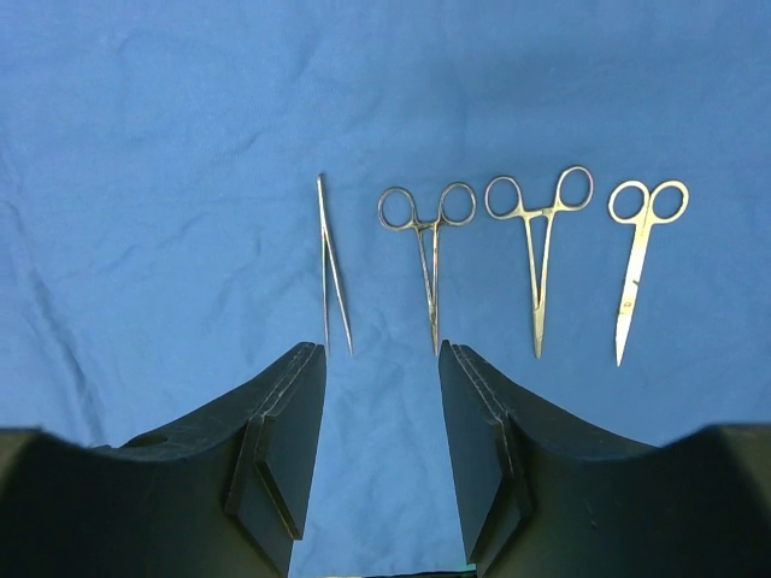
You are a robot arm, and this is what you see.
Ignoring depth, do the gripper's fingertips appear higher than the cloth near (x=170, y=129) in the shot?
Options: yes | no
no

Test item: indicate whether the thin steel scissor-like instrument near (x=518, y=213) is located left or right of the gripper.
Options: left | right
right

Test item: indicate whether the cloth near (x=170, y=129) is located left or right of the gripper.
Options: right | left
left

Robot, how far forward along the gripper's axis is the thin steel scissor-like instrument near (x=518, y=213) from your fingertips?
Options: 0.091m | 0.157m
0.157m

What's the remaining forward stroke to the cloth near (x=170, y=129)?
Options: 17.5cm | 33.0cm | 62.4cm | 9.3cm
17.5cm

